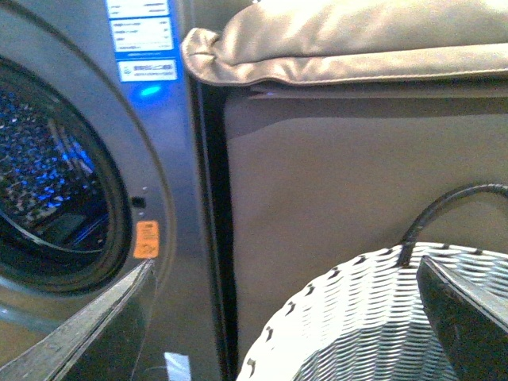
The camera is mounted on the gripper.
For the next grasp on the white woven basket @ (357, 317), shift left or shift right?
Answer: Right, judging by the image.
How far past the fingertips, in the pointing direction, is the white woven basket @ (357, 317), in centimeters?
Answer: It's 18.1 cm.
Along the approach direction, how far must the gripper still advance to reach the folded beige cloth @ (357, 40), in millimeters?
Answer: 247 mm in the pointing direction.
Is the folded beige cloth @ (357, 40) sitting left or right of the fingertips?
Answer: I'm going with right.
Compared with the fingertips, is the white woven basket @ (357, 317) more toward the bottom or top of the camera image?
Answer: The white woven basket @ (357, 317) is closer to the bottom edge than the fingertips.
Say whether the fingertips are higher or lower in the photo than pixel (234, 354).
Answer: The fingertips are higher in the photo.
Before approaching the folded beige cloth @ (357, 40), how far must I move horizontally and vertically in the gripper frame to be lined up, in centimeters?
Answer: Move the gripper 8.7 cm to the right and 4.8 cm up.
